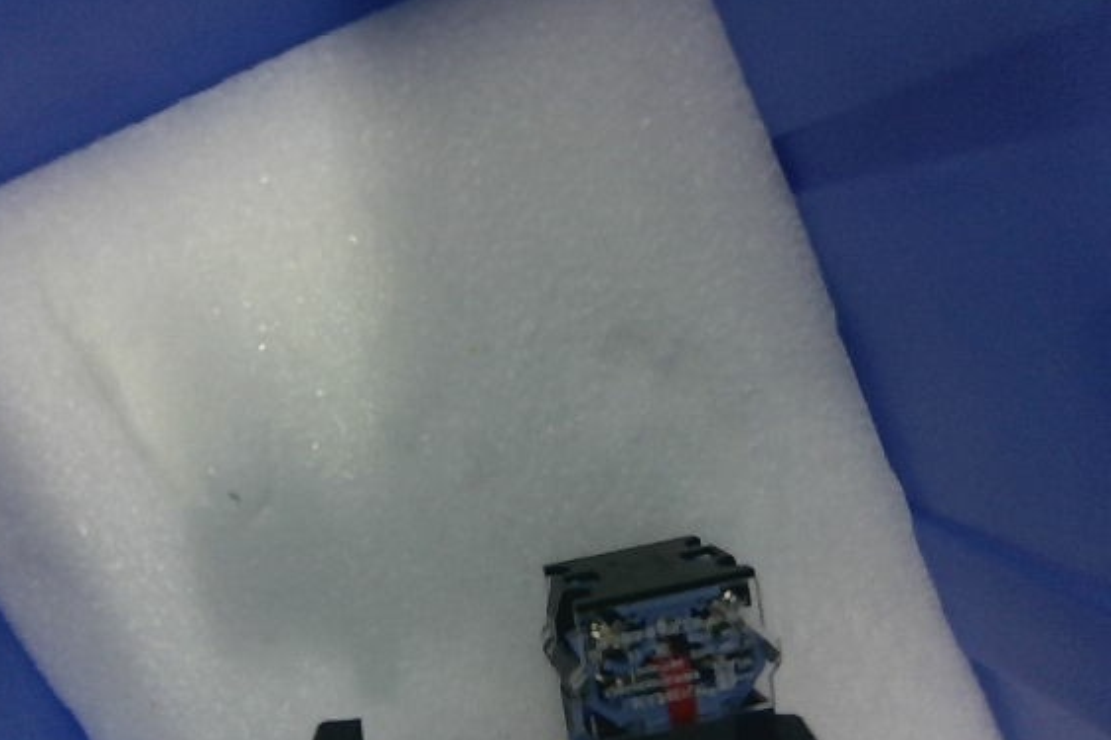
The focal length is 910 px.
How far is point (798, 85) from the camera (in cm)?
16.0
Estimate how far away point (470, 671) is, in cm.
18.6
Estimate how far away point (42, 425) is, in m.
0.17
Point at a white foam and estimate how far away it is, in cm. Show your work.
Pixel: (443, 306)
Edges: (73, 707), (857, 389)
Span in pixels = √((857 − 73)² + (707 − 389)²) = 846 px
Real span ≈ 16.8 cm
Distance from the camera = focal length × real span ÷ span in pixels = 910 × 16.8 ÷ 846 = 18.1 cm
